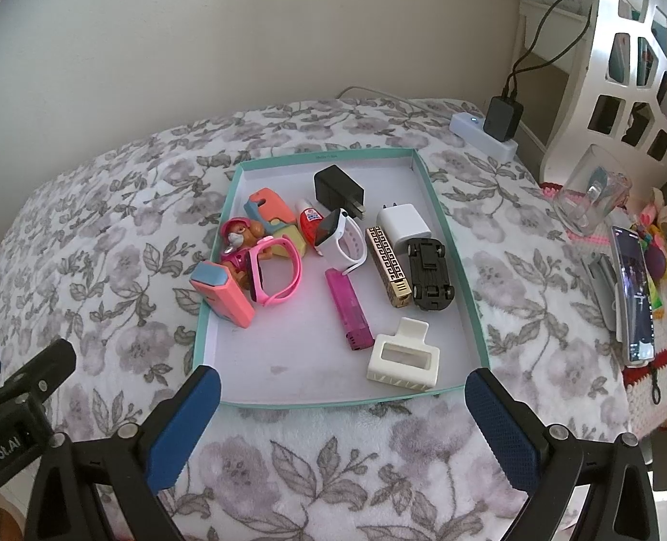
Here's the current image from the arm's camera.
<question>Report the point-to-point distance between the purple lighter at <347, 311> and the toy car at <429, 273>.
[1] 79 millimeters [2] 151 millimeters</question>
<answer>[1]</answer>
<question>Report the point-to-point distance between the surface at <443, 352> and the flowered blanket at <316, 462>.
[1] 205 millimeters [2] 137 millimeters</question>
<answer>[2]</answer>
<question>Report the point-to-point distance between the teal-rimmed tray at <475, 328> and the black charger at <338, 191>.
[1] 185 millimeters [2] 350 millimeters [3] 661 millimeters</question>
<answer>[1]</answer>
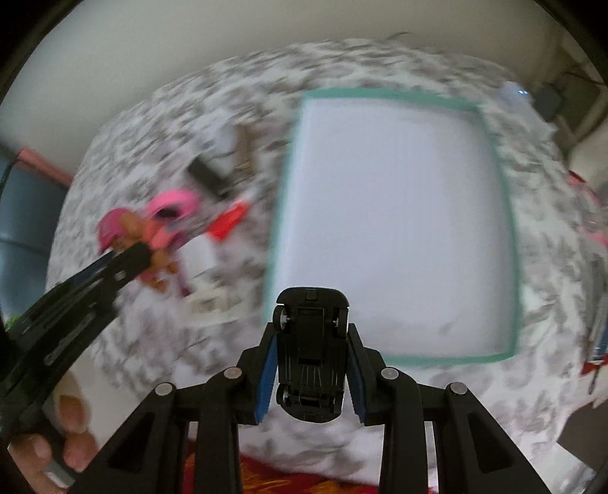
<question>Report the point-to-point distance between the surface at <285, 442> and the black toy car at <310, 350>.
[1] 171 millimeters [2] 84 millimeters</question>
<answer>[1]</answer>
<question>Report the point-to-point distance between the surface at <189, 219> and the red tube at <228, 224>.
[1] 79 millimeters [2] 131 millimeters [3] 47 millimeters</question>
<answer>[1]</answer>
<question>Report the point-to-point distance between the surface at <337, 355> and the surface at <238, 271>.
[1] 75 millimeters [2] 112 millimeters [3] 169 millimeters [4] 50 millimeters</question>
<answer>[3]</answer>
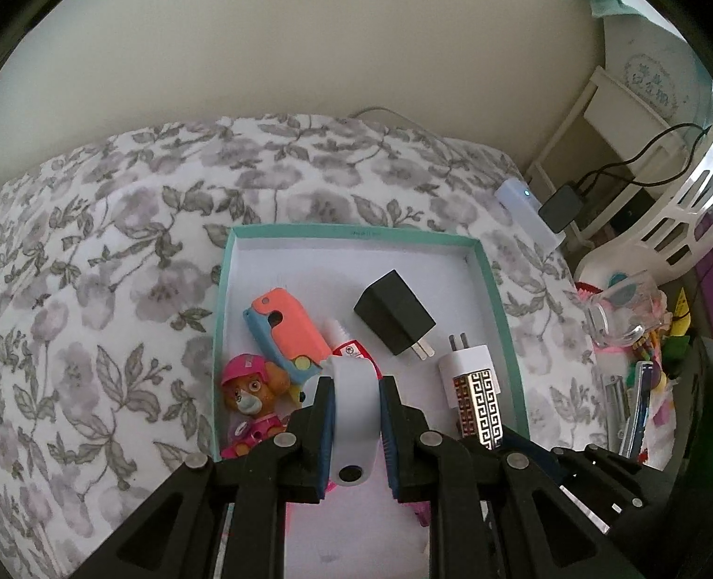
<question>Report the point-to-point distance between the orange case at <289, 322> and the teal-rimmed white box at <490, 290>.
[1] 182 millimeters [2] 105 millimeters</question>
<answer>[1]</answer>
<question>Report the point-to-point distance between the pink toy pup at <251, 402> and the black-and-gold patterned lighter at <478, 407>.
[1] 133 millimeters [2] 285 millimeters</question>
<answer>[1]</answer>
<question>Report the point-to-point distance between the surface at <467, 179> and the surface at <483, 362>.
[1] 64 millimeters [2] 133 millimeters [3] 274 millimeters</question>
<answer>[3]</answer>
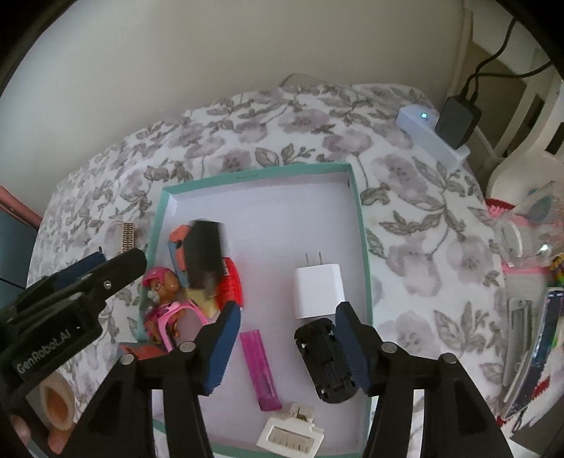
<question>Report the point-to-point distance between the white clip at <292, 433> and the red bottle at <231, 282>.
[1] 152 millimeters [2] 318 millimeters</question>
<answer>[1]</answer>
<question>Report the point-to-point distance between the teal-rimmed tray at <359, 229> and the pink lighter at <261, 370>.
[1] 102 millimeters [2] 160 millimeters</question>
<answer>[2]</answer>
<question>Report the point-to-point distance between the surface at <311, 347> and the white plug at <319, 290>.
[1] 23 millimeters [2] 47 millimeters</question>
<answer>[2]</answer>
